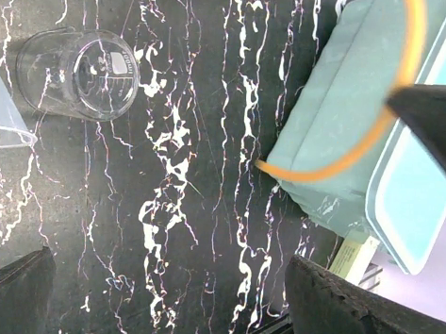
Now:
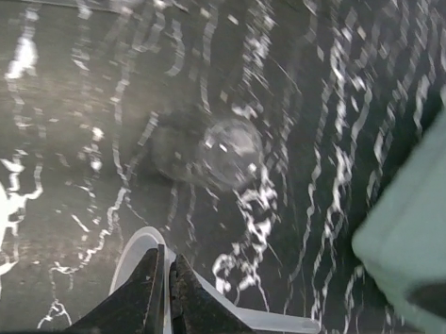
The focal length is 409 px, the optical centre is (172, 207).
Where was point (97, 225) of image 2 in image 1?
[11, 199]
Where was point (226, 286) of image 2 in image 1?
[154, 229]
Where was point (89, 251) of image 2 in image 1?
[8, 226]
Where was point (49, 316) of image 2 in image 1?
out of view
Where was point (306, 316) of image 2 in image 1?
[233, 241]
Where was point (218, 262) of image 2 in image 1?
[142, 209]
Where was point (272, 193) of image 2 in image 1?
[186, 132]
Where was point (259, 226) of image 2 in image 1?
[177, 166]
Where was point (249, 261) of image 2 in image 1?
[172, 202]
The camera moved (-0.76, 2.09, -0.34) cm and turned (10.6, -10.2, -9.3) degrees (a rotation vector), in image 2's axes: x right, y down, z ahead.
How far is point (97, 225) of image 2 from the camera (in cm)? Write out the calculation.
Match in image 1: (11, 199)
Lens distortion: small
Without the rotation = (11, 199) rotated by (-10.6, 10.2, 9.3) degrees = (87, 254)
Shift in y = 254 − 225 = 29 px
Pixels from centre = 254 − 207 = 47 px
Depth = (focal length × move down − pixels from centre × move ahead) ÷ shift = (409 × 2.09 − 47 × (-0.34)) ÷ 29 = (854.81 − (-15.98)) ÷ 29 = 870.79 ÷ 29 = 30.0 cm
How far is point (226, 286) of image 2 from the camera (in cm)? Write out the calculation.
Match in image 1: (154, 229)
Lens distortion: small
Without the rotation = (154, 229) rotated by (-10.6, 10.2, 9.3) degrees = (218, 310)
Shift in y = 310 − 286 = 24 px
Pixels from centre = 310 − 207 = 103 px
Depth = (focal length × move down − pixels from centre × move ahead) ÷ shift = (409 × 2.09 − 103 × (-0.34)) ÷ 24 = (854.81 − (-35.02)) ÷ 24 = 889.83 ÷ 24 = 37.1 cm
